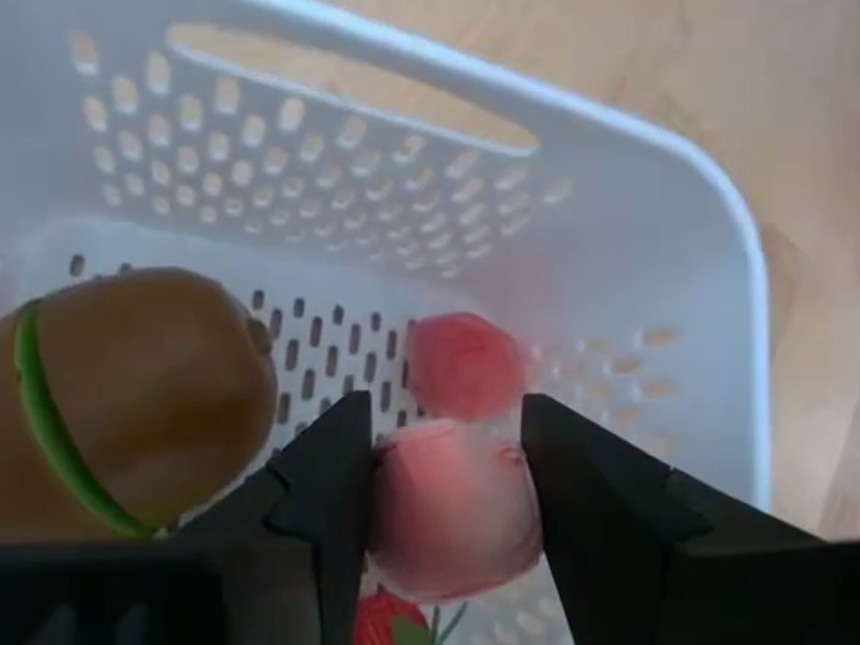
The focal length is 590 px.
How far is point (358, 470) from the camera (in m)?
0.082
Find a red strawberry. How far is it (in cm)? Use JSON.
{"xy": [374, 614], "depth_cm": 13.8}
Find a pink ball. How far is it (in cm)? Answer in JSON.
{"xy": [456, 534], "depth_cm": 8.4}
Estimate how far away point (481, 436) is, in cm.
9.4
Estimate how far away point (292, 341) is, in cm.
15.8
